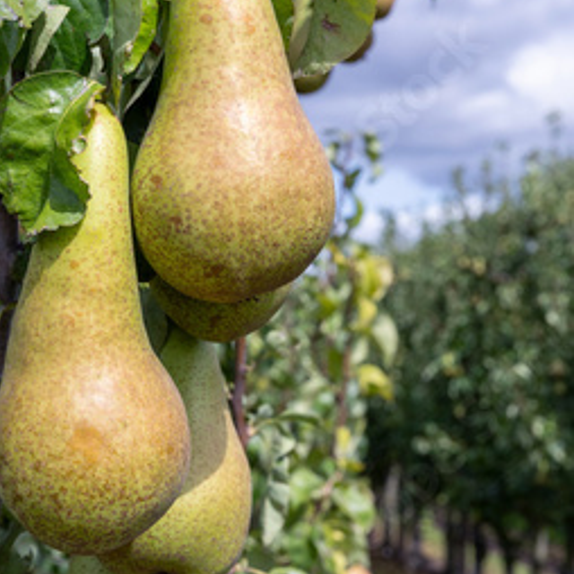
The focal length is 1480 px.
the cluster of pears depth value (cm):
42.1
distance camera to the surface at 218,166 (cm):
41.9
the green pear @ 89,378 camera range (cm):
41.7
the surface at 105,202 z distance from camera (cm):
43.7
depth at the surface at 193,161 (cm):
42.2
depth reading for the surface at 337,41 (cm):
47.4
